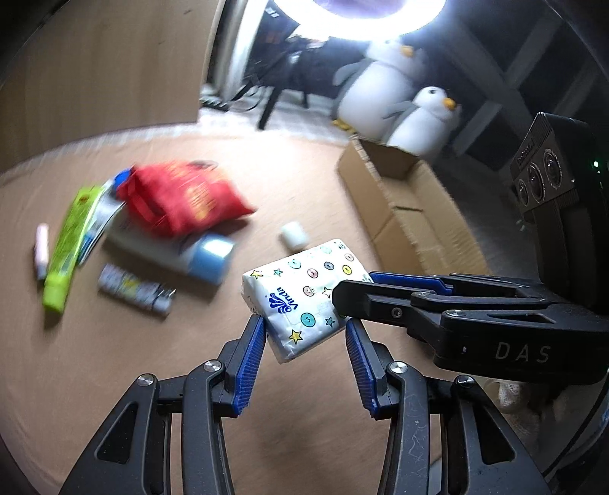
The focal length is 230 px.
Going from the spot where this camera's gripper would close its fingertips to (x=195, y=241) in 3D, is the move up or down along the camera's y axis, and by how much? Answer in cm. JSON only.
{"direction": "up", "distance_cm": 5.0}

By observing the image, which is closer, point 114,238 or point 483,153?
point 114,238

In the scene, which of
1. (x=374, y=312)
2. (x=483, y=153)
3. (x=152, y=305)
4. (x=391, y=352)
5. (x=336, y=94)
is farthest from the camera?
(x=483, y=153)

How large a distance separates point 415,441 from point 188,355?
18.1cm

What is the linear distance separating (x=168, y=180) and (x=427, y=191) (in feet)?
1.321

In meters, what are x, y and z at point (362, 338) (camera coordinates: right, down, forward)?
(0.025, 0.034, 0.095)

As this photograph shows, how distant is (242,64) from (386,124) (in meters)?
0.321

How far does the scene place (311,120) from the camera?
44.6 centimetres

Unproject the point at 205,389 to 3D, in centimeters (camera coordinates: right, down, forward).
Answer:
(-3.3, 4.3, 6.3)

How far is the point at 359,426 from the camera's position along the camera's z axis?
17.8 cm

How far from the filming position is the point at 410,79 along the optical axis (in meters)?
0.352

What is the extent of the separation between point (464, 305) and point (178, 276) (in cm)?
21.7

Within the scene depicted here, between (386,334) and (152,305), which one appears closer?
(152,305)

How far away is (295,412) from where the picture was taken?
171 millimetres

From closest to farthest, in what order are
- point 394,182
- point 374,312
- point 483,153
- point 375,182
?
point 374,312
point 375,182
point 394,182
point 483,153

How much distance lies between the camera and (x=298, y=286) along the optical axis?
0.417ft

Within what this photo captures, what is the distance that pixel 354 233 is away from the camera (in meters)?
0.301

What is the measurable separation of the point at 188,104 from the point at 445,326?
16.92 inches

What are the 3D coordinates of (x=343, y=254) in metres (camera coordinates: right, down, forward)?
(0.025, -0.003, 0.149)

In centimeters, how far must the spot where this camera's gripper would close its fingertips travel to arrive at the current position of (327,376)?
10.1

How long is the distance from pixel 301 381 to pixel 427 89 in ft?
1.642

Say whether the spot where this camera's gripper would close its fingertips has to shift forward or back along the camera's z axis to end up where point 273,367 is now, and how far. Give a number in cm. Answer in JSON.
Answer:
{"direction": "forward", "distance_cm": 5.6}

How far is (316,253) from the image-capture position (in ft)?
0.472

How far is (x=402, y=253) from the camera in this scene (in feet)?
0.804

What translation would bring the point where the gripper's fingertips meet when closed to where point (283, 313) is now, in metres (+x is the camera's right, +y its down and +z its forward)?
(-0.011, -0.007, -0.013)

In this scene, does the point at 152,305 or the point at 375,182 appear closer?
the point at 152,305

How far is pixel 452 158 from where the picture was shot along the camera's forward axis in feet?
2.382
